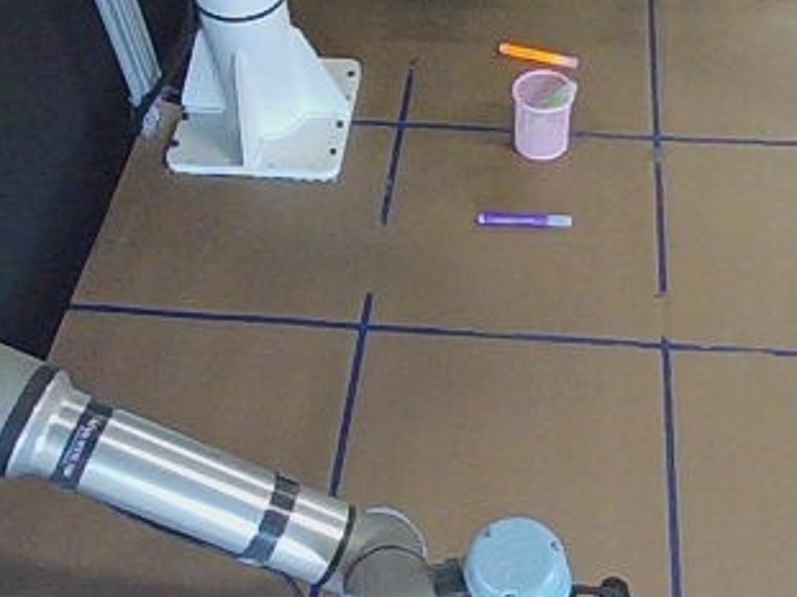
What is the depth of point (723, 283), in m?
1.298
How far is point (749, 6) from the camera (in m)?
1.663
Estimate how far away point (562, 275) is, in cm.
130.7
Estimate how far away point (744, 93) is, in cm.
152.6
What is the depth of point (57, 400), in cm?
73.9
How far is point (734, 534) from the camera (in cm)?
108.7
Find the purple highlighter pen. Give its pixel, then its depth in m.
(488, 216), 1.366 m
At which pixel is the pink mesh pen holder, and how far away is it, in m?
(542, 114), 1.389 m
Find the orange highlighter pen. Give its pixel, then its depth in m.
(559, 60), 1.569 m
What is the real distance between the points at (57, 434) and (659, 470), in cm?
67.6
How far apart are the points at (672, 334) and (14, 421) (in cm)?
81.1
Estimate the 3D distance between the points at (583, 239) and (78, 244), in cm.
79.0
